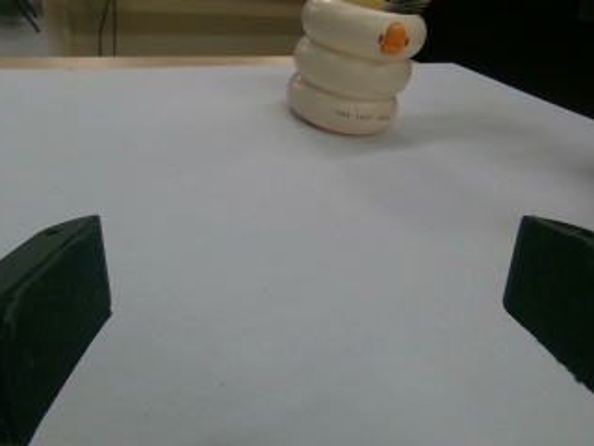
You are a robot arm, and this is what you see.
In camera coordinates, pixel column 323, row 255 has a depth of 22.2 centimetres.
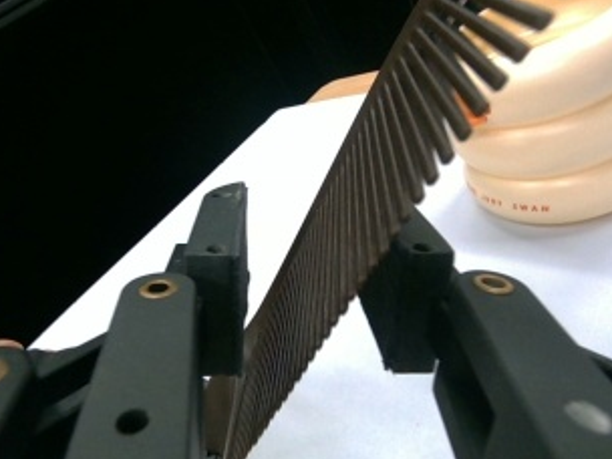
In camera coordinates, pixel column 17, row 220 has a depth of 102.4 centimetres.
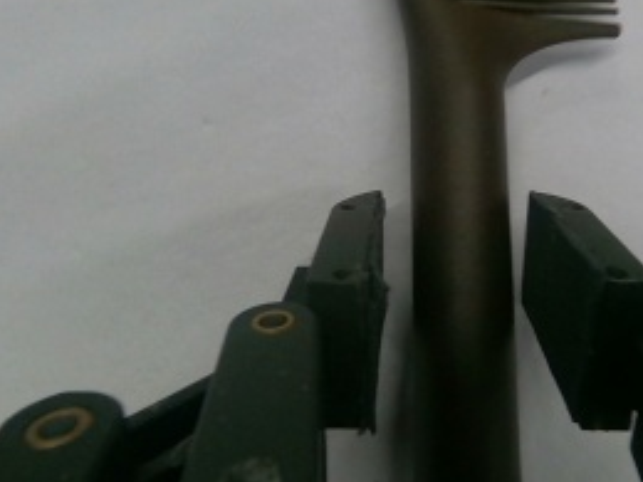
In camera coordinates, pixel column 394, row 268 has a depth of 10.4 centimetres.
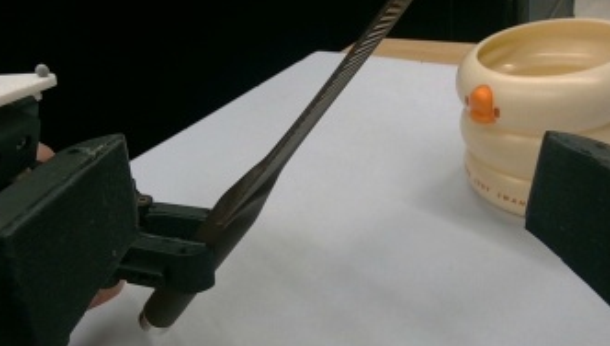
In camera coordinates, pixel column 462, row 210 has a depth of 28.2 centimetres.
